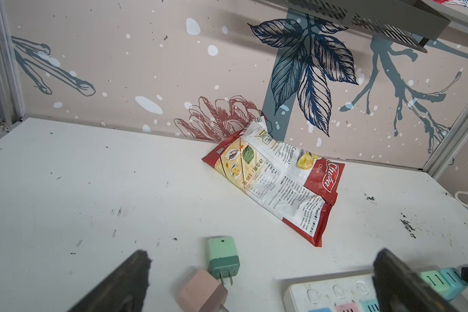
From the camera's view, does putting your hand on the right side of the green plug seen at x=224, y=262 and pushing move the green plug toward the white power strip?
No.
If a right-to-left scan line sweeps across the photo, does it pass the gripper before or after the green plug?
Before.
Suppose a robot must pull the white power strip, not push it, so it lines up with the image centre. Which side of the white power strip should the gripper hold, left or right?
Left.
